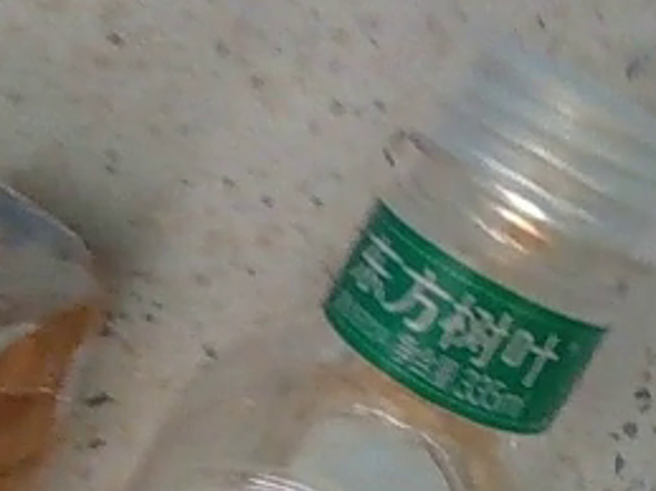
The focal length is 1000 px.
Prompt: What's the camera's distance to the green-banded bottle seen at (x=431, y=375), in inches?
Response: About 5.2 in

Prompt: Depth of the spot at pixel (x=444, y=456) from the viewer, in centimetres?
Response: About 13.8 cm

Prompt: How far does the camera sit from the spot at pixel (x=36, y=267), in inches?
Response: About 6.7 in

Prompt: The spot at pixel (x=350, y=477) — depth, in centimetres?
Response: About 13.5 cm

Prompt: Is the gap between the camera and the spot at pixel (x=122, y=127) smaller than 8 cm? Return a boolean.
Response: False

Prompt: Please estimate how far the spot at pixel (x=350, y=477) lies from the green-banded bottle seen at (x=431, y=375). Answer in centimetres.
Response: About 1.8 cm

